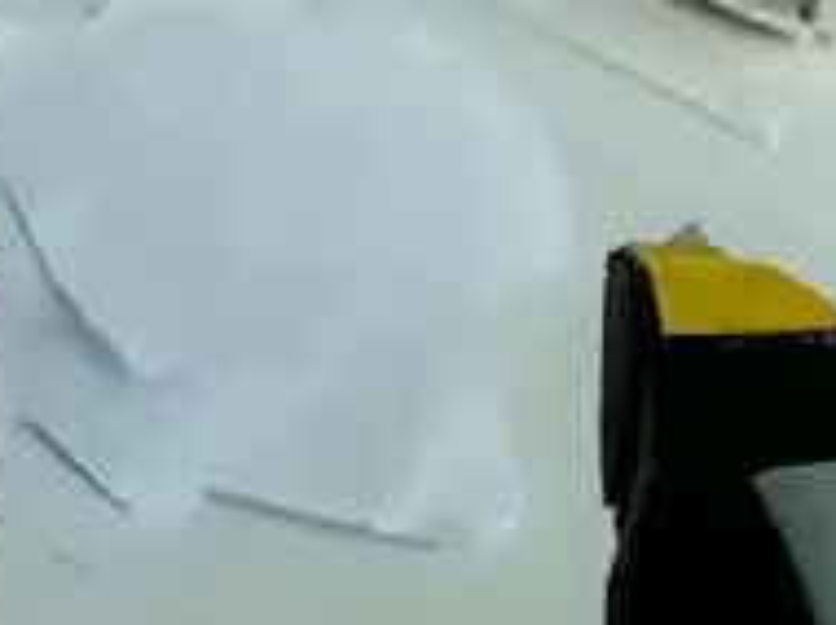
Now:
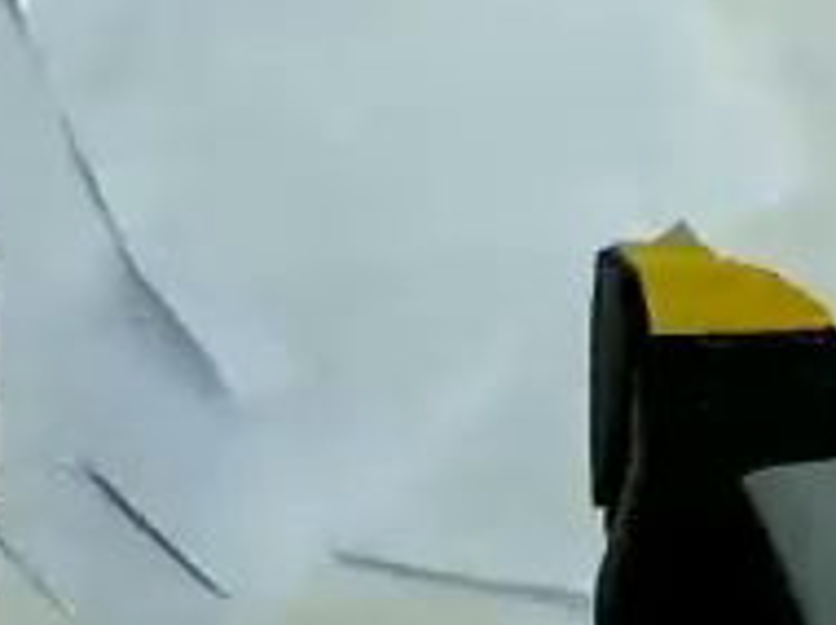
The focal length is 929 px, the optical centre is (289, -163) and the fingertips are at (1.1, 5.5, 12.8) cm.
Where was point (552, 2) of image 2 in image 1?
[394, 110]
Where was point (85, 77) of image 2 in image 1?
[21, 148]
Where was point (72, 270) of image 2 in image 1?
[16, 292]
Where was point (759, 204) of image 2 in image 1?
[568, 295]
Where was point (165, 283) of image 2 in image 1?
[86, 306]
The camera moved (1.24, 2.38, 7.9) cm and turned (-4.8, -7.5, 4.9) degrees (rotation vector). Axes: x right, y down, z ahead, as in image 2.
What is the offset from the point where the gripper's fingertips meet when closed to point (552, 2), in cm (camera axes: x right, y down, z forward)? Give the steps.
In image 1: (394, 110)
Lens distortion: too large to triangulate
Depth by eye ~ 35.9 cm
Right of the camera ~ 10.6 cm
Down from the camera ~ 6.6 cm
From the fingertips = (right, down, depth) - fingertips = (10.6, 6.6, 35.9) - (1.1, 5.5, 12.8) = (9.5, 1.1, 23.1) cm
If I closed now, would that point be between the fingertips? no
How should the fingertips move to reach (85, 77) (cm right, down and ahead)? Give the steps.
In image 1: (21, 148)
Lens distortion: too large to triangulate
Depth by eye ~ 26.5 cm
Right of the camera ~ -6.0 cm
Down from the camera ~ 7.1 cm
From the fingertips = (right, down, depth) - fingertips = (-6.0, 7.1, 26.5) - (1.1, 5.5, 12.8) = (-7.1, 1.6, 13.7) cm
If I closed now, would that point be between the fingertips? no
